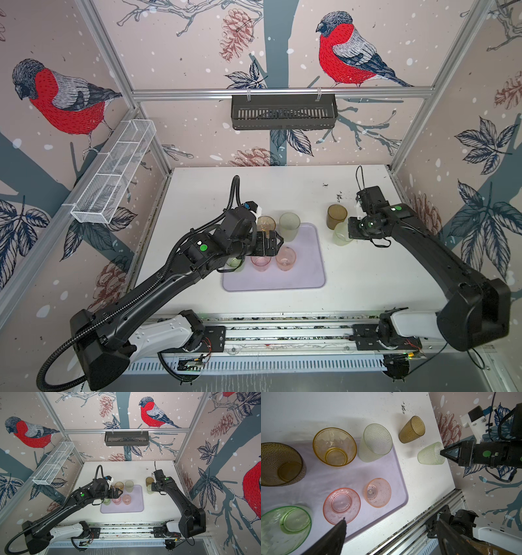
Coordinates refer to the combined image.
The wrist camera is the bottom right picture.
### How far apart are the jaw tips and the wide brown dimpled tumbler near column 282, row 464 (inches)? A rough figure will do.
Approx. 11 in

